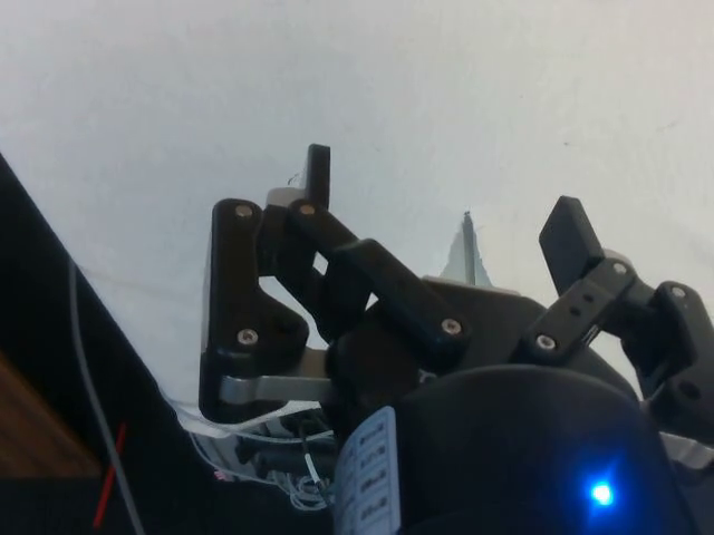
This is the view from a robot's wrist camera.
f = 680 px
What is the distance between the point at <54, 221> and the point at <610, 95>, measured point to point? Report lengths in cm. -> 48.8
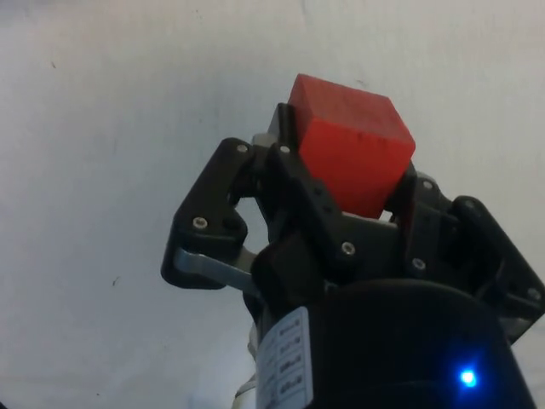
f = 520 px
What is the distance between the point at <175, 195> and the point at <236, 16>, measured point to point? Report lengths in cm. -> 18.4
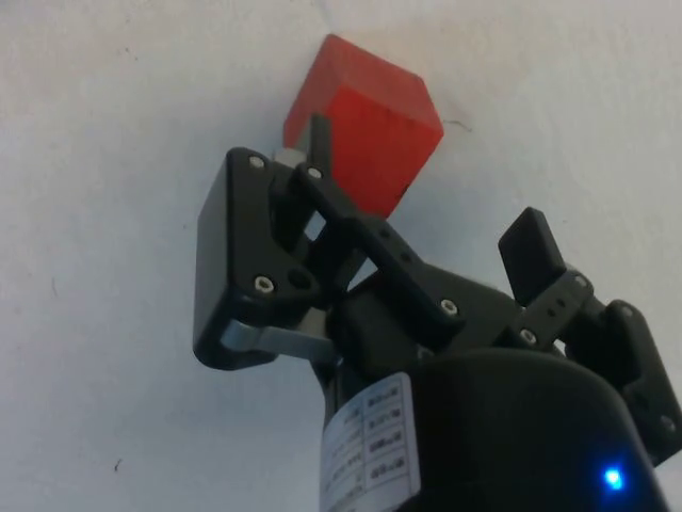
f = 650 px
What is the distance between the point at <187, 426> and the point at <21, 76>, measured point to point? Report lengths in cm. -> 25.5
